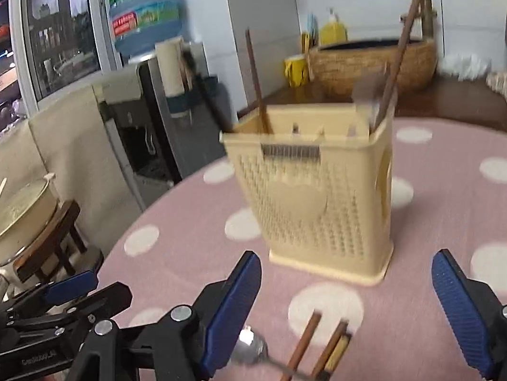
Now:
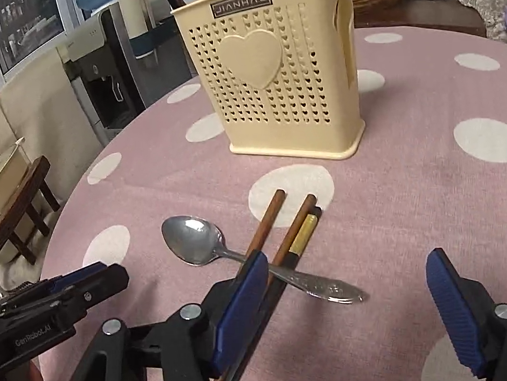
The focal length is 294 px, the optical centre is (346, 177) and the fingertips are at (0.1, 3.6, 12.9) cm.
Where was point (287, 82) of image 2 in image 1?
[328, 220]
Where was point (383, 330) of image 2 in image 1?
out of view
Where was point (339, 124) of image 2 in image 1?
[372, 260]
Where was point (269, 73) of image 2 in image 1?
[314, 213]
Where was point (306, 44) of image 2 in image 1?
[349, 196]
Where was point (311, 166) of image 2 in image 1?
[344, 290]
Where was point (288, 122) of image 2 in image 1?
[326, 250]
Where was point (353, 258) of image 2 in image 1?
[376, 375]
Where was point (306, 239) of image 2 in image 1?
[338, 359]
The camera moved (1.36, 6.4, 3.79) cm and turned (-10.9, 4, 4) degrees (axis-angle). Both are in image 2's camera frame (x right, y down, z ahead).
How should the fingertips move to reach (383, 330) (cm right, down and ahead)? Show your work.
In image 1: out of view, so can't triangulate
Depth by eye ≈ 14.1 cm
Right of the camera ≈ 2.0 cm
Down from the camera ≈ 8.1 cm
Offset = (right, down, depth) - fingertips = (2.0, 8.1, 14.1) - (0.1, 3.6, 12.9) = (1.9, 4.5, 1.2) cm
Between the fingers? no
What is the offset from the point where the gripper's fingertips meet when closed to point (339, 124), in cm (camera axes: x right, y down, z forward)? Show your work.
In image 1: (372, 260)
Lens distortion: small
With the camera's turn undone = (372, 260) rotated by (10.9, -4, -4) degrees = (354, 201)
Shift in y = 201 - 124 = 77 px
Pixels from centre = 201 - 177 = 24 px
Depth = (focal length * move down - pixels from centre * move ahead) / shift = (294 * 6.4 - 24 * 3.79) / 77 = (1881.6 - 90.96) / 77 = 1790.64 / 77 = 23.3 cm
Right of the camera = (x - centre x) * depth / focal length = (339 - 346) * 23.3 / 294 = -0.6 cm
Down from the camera = (y - centre y) * depth / focal length = (124 - 177) * 23.3 / 294 = -4.2 cm
Offset = (right, down, depth) - fingertips = (-0.6, -4.2, 23.3) - (0.1, 3.6, 12.9) = (-0.7, -7.8, 10.4) cm
Between the fingers? no
